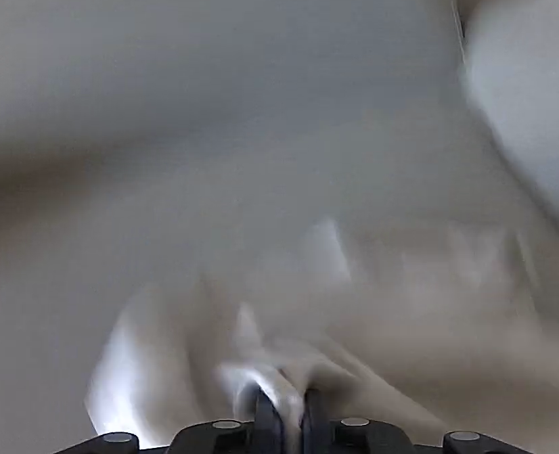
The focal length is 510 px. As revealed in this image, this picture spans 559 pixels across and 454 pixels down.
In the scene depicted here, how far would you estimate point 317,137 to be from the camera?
0.500 metres

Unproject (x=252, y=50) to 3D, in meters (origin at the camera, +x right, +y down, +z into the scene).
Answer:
(-0.031, -0.197, 0.535)

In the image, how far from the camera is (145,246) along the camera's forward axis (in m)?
0.409

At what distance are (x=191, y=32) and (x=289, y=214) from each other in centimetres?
26.4

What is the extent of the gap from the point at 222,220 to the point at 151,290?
95 millimetres

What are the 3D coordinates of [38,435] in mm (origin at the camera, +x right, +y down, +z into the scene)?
(-153, 127, 270)

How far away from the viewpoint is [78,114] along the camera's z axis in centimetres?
54.1

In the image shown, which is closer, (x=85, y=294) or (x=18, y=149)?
(x=85, y=294)

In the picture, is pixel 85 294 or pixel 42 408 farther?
pixel 85 294

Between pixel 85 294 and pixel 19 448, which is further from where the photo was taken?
pixel 85 294

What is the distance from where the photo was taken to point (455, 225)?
36.1cm

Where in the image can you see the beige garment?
(422, 348)

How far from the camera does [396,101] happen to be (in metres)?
0.538

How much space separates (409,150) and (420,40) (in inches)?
6.76

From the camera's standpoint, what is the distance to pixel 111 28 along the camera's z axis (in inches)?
20.61

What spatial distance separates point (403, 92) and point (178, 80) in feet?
0.832

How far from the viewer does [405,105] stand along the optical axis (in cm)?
52.8

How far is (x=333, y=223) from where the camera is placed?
38.5cm
